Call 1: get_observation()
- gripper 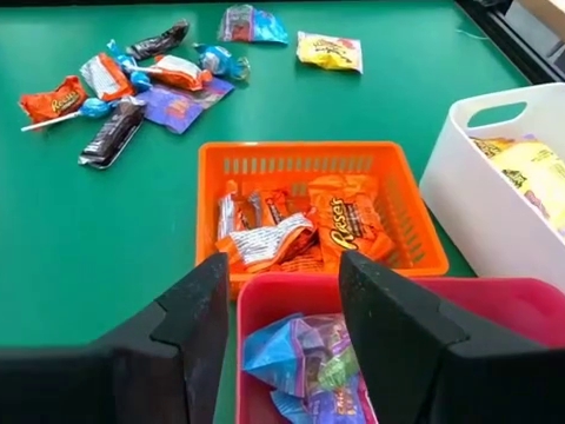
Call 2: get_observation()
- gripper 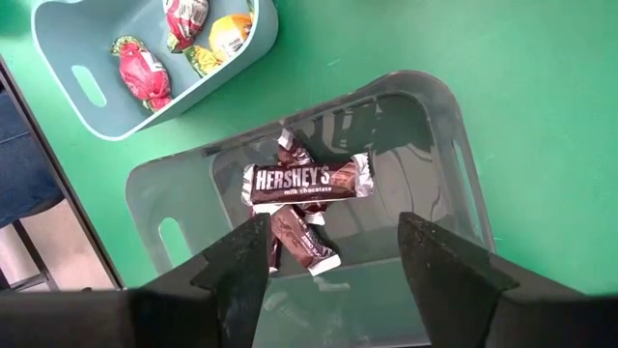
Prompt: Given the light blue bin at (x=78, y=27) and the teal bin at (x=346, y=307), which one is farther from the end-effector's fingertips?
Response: The light blue bin.

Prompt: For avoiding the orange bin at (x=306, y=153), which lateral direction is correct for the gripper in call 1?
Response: Left.

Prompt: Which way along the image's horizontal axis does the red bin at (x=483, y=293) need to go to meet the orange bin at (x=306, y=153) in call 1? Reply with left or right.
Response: Left.

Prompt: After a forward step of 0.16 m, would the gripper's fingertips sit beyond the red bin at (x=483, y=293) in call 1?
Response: Yep.

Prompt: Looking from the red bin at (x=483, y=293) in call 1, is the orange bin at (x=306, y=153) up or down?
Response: Up.

